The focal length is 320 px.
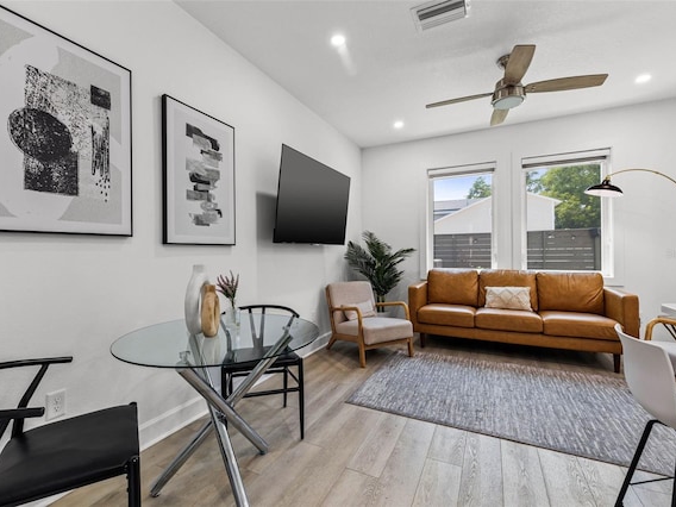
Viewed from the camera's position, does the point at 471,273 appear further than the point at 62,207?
Yes

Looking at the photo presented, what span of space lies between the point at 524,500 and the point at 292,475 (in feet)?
3.72

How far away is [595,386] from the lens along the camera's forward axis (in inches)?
112

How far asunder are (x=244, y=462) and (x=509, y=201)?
4281 millimetres

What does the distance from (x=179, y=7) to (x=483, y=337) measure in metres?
4.07

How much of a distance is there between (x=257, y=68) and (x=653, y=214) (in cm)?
458

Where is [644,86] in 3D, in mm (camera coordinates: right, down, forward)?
(3136, -1715, 3398)

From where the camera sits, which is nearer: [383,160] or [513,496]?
[513,496]

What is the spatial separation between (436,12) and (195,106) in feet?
5.89

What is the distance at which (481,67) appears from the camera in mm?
2959

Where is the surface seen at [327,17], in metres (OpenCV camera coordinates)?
(-0.08, -1.68, 2.29)

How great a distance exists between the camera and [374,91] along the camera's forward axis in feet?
11.1

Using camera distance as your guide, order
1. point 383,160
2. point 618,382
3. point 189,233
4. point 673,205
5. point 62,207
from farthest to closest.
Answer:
1. point 383,160
2. point 673,205
3. point 618,382
4. point 189,233
5. point 62,207

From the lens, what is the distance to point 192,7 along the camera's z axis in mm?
2182

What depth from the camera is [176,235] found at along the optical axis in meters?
2.11

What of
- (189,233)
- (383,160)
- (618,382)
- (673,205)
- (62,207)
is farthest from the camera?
(383,160)

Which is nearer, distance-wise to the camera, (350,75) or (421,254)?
(350,75)

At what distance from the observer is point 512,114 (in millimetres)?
4079

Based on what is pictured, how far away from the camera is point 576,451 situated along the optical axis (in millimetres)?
1923

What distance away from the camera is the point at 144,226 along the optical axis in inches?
77.0

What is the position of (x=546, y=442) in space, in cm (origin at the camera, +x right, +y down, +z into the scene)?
(128, 116, 202)

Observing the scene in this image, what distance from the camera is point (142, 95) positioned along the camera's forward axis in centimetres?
195

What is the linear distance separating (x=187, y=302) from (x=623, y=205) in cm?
477
